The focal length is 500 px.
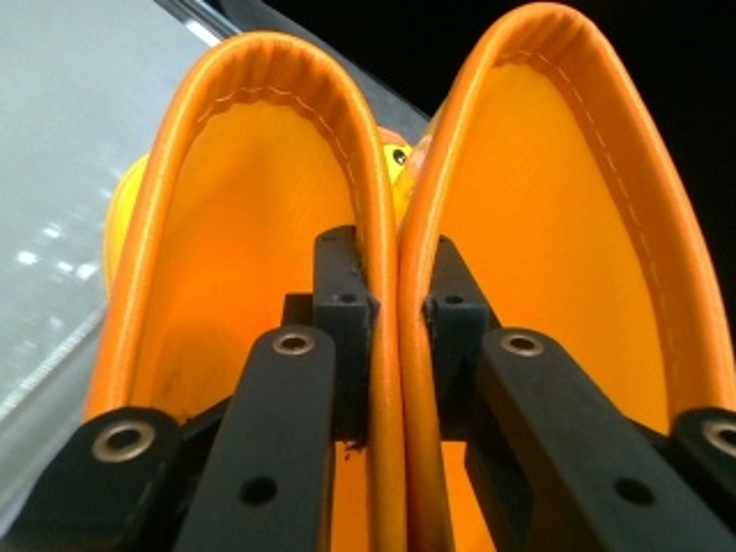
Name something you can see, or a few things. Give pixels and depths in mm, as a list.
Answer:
- boots [394, 277]: 94 mm

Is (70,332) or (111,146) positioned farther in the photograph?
(111,146)

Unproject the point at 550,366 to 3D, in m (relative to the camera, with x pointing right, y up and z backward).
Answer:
(0.026, -0.013, -0.072)

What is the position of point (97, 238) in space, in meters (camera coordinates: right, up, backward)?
(-0.267, 0.037, -0.482)

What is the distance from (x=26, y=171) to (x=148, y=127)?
0.134 m

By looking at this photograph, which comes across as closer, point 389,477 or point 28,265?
point 389,477

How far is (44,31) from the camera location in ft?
1.788

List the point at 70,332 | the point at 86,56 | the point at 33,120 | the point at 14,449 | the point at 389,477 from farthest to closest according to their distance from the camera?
the point at 86,56, the point at 33,120, the point at 70,332, the point at 14,449, the point at 389,477

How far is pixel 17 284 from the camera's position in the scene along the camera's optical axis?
0.434 metres

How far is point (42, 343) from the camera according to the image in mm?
425

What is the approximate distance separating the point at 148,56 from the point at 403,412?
643 mm

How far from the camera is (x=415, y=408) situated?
0.083m

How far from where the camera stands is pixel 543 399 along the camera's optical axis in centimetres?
6.5

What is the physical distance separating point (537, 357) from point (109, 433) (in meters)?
0.059

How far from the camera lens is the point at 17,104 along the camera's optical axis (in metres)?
0.499

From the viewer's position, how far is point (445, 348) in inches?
3.38

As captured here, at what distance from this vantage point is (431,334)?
87 millimetres

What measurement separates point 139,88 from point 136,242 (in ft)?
1.869
